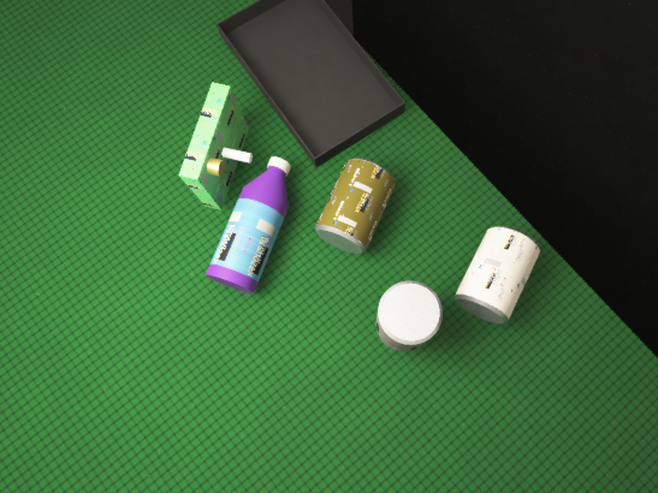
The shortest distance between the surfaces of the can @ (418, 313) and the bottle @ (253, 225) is 6 inches.
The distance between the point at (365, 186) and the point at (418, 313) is 7 inches.
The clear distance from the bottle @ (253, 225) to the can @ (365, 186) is 2 inches.
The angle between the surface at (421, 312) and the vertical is 90 degrees.
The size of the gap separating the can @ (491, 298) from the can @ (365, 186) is 5 inches.
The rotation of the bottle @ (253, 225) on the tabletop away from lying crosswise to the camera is 70 degrees.
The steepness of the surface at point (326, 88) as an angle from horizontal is 0 degrees.
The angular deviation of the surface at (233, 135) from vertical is 0 degrees.
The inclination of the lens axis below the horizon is 73 degrees.
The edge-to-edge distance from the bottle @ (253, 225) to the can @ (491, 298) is 10 inches.
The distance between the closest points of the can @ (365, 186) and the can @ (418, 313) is 3 inches.
